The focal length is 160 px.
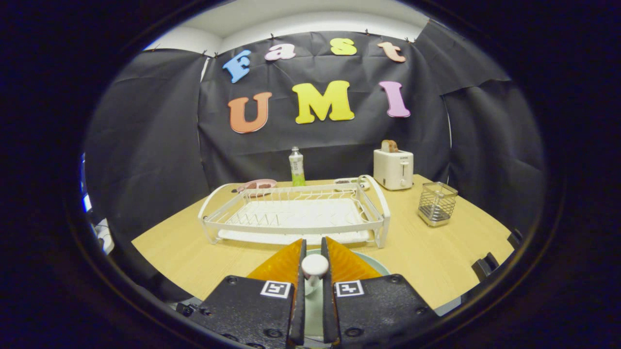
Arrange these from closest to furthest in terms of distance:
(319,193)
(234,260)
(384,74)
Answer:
(234,260)
(319,193)
(384,74)

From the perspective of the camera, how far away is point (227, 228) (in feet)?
0.93

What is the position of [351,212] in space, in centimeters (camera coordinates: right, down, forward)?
(10.8, 11.6, 44.5)

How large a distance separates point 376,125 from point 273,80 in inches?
29.82

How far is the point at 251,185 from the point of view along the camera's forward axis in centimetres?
78.7

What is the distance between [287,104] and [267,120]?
17.5cm

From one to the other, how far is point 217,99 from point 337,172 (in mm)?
1052

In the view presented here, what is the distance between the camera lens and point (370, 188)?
0.65 metres

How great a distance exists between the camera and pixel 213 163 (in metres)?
0.93

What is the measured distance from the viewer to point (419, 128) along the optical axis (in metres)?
0.80

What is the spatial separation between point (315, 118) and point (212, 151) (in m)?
0.75

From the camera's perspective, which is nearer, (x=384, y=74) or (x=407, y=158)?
(x=407, y=158)

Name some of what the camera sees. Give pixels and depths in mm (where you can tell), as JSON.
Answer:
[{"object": "green bottle", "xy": [297, 167], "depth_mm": 669}, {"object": "pale green plate", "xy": [373, 264]}, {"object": "wire basket", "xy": [437, 203]}, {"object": "wooden table", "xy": [427, 252], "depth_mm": 215}, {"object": "spoon", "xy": [315, 268]}, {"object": "white toaster", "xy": [393, 168], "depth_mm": 569}]

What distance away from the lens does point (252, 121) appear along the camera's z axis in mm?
890

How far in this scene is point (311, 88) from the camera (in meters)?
0.82

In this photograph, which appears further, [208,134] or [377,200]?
[208,134]

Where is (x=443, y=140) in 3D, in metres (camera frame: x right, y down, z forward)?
(0.878, -0.300, 0.762)

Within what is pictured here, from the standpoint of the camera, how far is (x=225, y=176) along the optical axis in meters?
0.98
